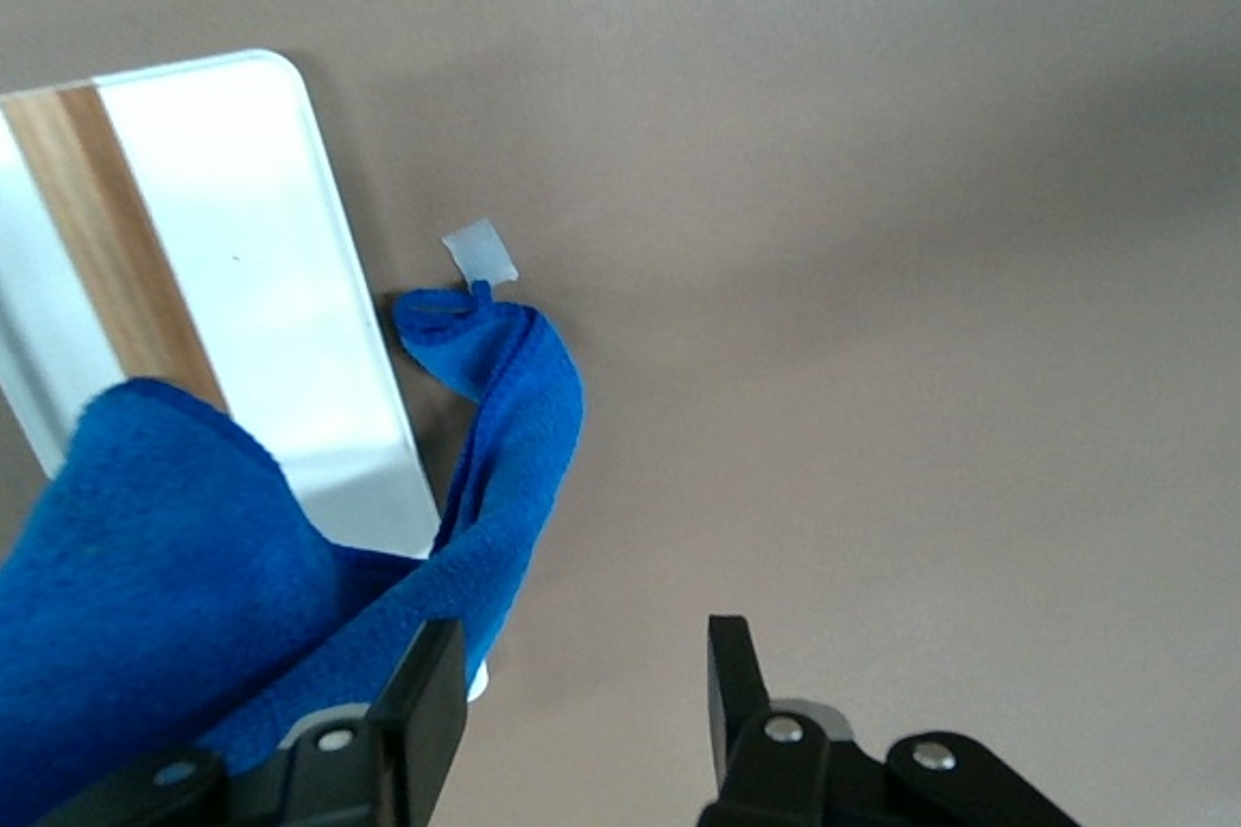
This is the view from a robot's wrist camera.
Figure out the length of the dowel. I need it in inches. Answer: 2.1 inches end to end.
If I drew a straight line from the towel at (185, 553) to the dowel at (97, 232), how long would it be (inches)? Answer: They're about 2.4 inches apart.
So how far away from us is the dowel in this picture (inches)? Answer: Roughly 5.6 inches.
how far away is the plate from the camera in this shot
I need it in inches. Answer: The camera is 9.8 inches from the plate.
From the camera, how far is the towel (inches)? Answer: I'd say 6.0 inches.
